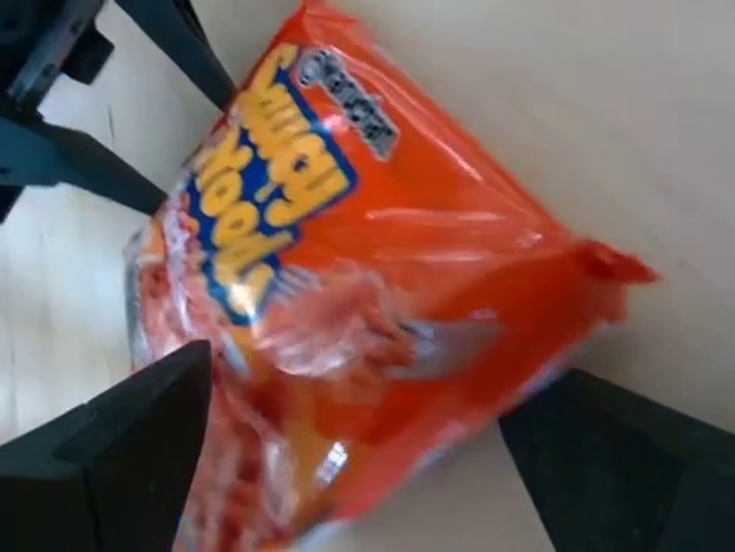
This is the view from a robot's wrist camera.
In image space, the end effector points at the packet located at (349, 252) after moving up.
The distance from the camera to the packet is 4 inches.
